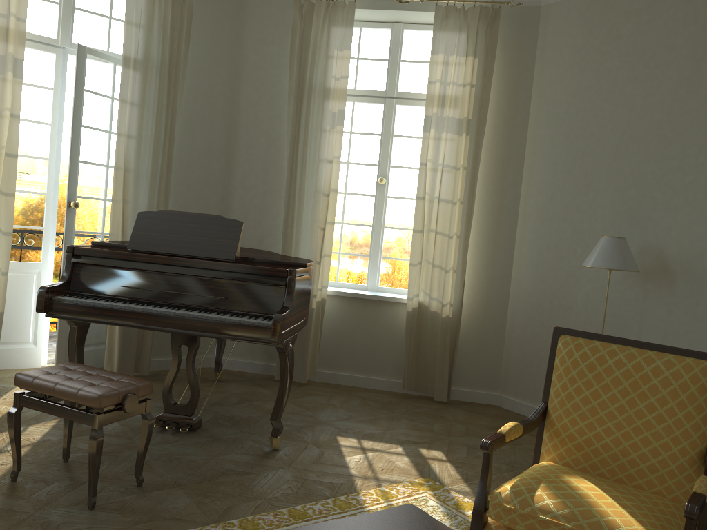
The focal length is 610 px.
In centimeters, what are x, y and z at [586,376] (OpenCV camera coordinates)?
(95, 46, 251)

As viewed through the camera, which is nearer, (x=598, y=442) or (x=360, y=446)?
(x=598, y=442)

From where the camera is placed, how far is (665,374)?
2333 mm

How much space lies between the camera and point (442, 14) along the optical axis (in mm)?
5196

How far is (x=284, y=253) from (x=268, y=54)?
1852mm

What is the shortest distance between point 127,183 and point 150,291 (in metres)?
1.53

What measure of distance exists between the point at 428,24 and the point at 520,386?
11.1 feet

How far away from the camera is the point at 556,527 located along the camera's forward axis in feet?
6.65

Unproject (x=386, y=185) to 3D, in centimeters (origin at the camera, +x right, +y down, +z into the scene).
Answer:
(32, -75, 581)

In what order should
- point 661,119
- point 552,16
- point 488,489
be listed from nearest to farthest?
point 488,489 → point 661,119 → point 552,16

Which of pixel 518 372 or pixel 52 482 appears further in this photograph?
pixel 518 372

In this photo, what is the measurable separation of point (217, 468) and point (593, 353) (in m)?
2.17

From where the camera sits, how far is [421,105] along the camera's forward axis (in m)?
5.73

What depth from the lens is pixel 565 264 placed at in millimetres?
4954

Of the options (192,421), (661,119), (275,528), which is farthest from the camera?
(661,119)

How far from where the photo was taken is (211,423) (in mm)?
4239

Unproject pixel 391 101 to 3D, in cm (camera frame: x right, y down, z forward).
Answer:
(35, -154, 576)

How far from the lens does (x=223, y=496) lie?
3143mm

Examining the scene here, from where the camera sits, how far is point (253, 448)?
3841mm

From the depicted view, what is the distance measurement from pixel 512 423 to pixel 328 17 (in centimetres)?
409

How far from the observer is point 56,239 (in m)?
11.6

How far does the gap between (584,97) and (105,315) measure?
3900 mm

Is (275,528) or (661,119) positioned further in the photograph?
(661,119)
